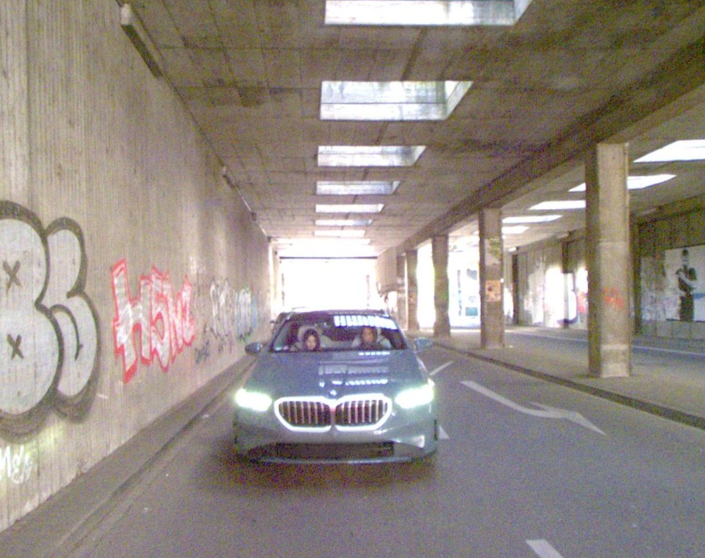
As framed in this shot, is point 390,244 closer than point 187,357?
No

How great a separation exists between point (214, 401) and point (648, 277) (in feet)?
67.4

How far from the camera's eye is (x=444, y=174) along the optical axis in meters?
15.5

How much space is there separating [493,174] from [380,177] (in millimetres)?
2859

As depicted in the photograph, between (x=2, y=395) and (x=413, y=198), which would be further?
(x=413, y=198)

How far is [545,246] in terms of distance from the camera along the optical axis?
1380 inches

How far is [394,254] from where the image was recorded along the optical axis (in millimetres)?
37095

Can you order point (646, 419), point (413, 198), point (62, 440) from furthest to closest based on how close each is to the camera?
1. point (413, 198)
2. point (646, 419)
3. point (62, 440)

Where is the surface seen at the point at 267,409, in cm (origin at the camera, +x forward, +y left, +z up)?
(506, 75, -111)

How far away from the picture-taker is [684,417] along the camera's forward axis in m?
7.78

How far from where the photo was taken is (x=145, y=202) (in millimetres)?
7671

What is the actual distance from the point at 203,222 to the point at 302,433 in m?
7.78

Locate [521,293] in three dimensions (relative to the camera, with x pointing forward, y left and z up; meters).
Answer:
(40.00, -10.68, -1.06)

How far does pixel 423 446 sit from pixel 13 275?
136 inches

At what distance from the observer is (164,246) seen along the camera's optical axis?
870 centimetres

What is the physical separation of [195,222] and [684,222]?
18825 mm

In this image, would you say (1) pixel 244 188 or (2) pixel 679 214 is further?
(2) pixel 679 214

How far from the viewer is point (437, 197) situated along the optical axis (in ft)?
62.3

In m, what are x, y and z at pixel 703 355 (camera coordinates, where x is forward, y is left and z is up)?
(17.70, -9.83, -2.22)

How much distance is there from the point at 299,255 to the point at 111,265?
1492 inches

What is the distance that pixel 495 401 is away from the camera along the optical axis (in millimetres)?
9982

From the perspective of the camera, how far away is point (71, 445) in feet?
16.5

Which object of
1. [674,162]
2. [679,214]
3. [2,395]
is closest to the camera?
[2,395]
